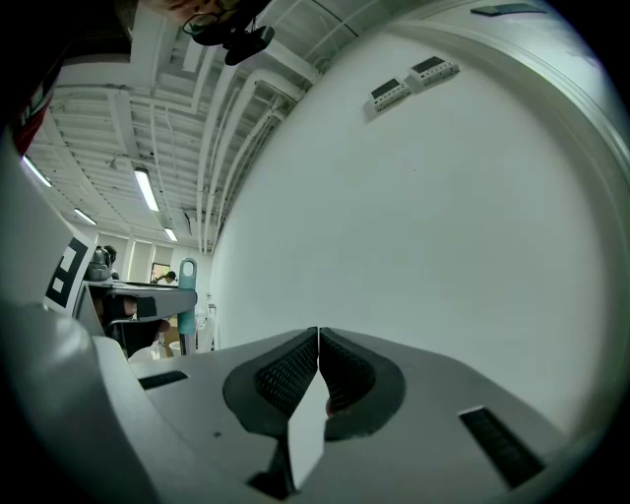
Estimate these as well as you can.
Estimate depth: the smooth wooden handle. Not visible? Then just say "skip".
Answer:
skip
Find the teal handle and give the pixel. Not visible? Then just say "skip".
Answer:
(186, 283)
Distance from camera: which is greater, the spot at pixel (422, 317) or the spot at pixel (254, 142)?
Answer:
The spot at pixel (254, 142)
